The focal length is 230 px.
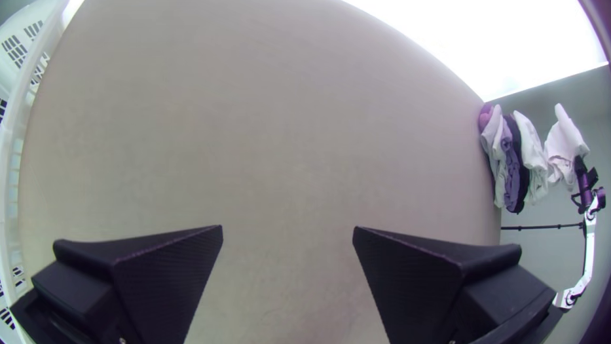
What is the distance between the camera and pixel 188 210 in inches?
7.42

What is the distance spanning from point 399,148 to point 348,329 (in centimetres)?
27.5

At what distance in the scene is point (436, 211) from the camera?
36.2 cm

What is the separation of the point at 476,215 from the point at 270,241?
0.550 metres

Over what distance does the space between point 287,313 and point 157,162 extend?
0.210 metres

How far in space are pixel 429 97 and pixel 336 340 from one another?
46.7 cm

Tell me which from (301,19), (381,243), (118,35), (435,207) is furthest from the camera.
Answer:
(435,207)

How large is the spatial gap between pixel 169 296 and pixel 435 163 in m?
0.437

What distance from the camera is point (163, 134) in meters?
0.185

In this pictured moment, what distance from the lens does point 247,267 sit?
0.206 meters

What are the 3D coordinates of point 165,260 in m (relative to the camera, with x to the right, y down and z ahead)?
(-0.043, 0.028, 0.056)

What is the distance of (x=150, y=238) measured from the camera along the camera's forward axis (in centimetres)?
6.0

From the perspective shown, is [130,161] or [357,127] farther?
[357,127]

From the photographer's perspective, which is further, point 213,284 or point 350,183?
point 350,183

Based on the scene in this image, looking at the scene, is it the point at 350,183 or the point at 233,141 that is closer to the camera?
the point at 233,141

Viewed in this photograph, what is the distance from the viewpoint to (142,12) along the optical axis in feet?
0.578

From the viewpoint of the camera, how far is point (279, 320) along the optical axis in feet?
0.696

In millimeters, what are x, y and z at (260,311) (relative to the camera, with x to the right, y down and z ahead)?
(-45, 149, 204)

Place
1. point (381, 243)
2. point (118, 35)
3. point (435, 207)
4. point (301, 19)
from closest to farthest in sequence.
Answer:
1. point (381, 243)
2. point (118, 35)
3. point (301, 19)
4. point (435, 207)

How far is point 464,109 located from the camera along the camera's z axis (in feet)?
1.653

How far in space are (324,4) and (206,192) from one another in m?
0.350

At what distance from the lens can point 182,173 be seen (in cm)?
19.0

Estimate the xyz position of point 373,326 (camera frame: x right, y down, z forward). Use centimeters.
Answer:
(10.8, 23.0, 27.1)
